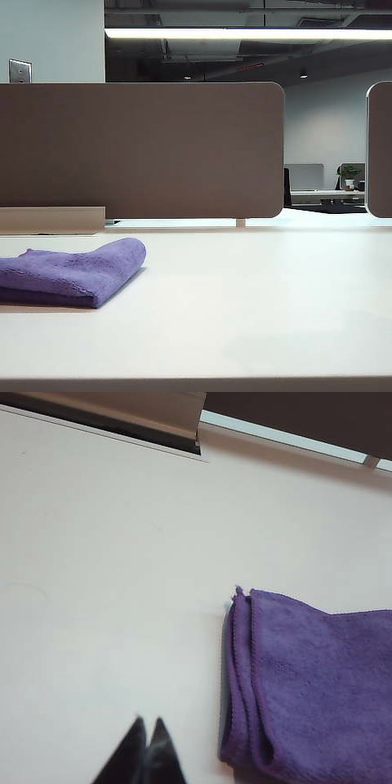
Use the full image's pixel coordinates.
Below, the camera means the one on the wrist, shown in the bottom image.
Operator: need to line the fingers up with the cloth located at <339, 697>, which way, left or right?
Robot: Easy: right.
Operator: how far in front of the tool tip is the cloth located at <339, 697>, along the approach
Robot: About 11.5 cm along the axis.
